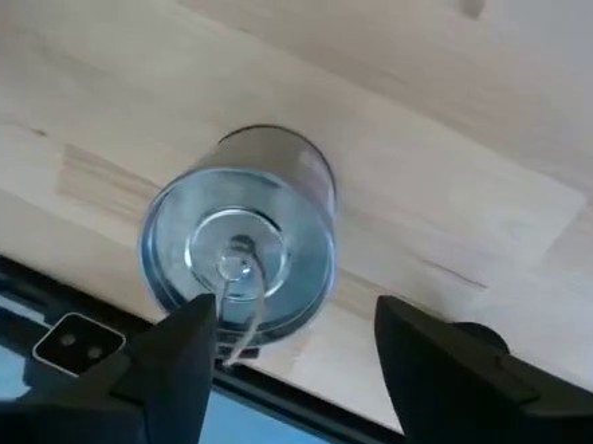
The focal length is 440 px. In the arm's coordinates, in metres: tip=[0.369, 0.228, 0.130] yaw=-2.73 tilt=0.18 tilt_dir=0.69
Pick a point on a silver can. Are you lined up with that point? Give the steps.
Silver can: at (239, 262)
Where the gripper would land: (314, 230)
Error right in the picture: about -0.027 m
Error up in the picture: about -0.013 m
Picture right, in the arm's axes = (cos(yaw), sin(yaw)) = (cos(-2.73), sin(-2.73)) = (-0.916, -0.400)
Picture up, in the arm's axes = (-sin(yaw), cos(yaw)) = (0.400, -0.916)
Move = error right * picture right + error up * picture up = -0.027 * (-0.916, -0.400) + (-0.013) * (0.400, -0.916) = (0.020, 0.023) m
New position = tip + move = (0.369, 0.228) + (0.020, 0.023) = (0.389, 0.251) m
Length of the move = sqrt(0.020^2 + 0.023^2) = 0.030 m
Lined up (within 0.02 m)? 0.030 >= 0.02, so no
